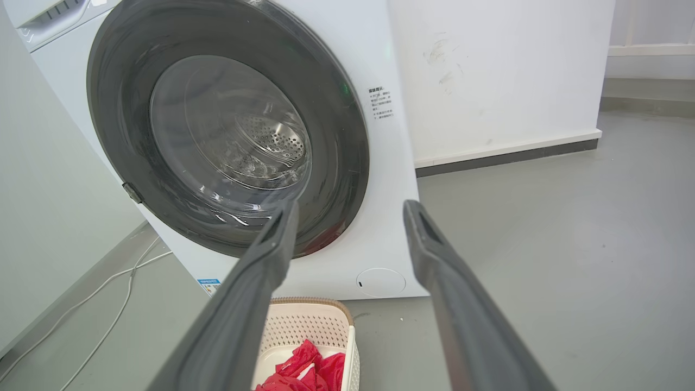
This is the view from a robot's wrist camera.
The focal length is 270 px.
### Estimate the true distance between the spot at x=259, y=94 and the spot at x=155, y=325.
83.5 cm.

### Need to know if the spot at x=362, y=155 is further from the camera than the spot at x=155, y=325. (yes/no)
No.

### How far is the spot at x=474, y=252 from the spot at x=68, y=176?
152.5 cm.

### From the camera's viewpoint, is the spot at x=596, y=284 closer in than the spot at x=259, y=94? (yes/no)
No.

